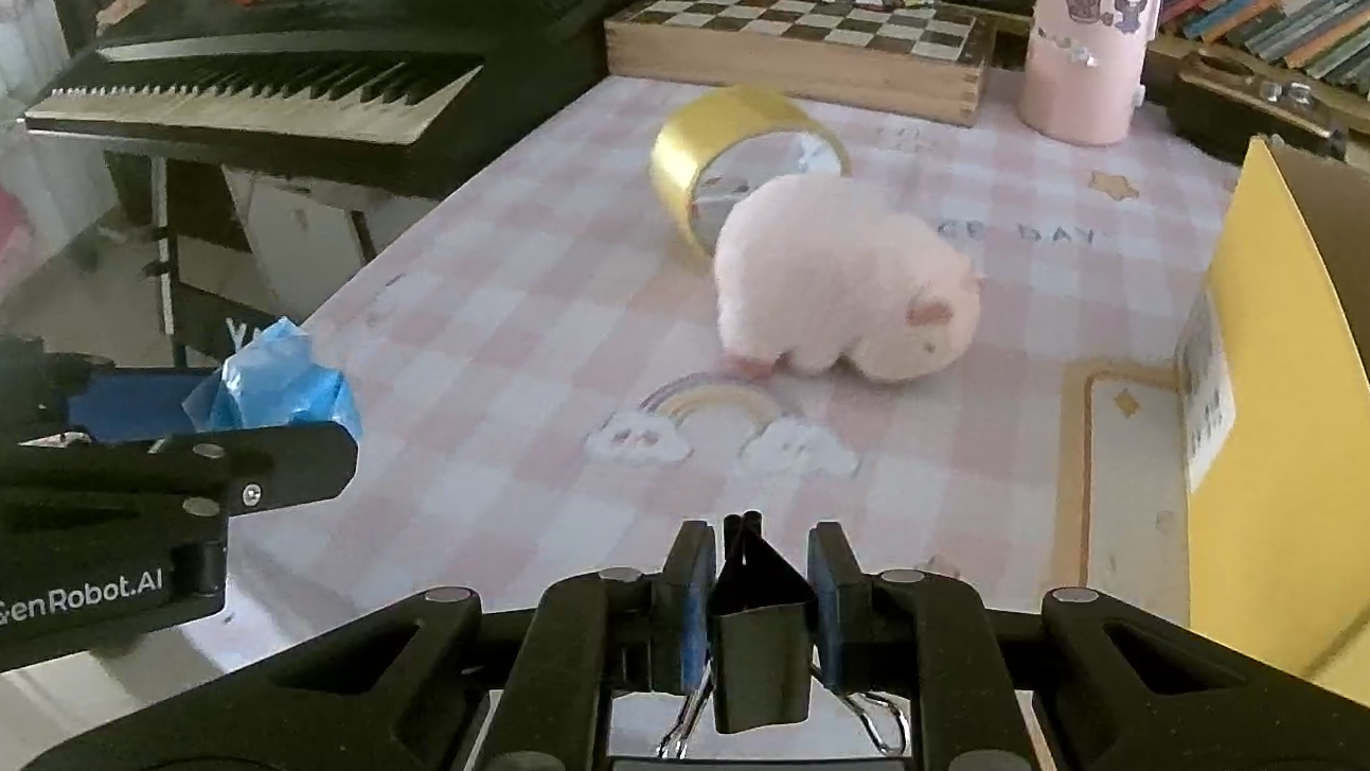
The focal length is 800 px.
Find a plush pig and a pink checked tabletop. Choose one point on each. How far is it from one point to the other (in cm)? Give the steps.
Plush pig: at (843, 285), depth ≈ 29.7 cm
Pink checked tabletop: at (1039, 234), depth ≈ 41.9 cm
Difference in the image plane ≈ 13.2 cm
Depth difference = 41.9 - 29.7 = 12.2 cm
Distance = √(difference in the image plane² + depth difference²) = √(13.2² + 12.2²) = 18.0 cm
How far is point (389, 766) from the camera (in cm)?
5.3
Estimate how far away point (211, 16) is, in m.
0.742
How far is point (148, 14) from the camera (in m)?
0.826
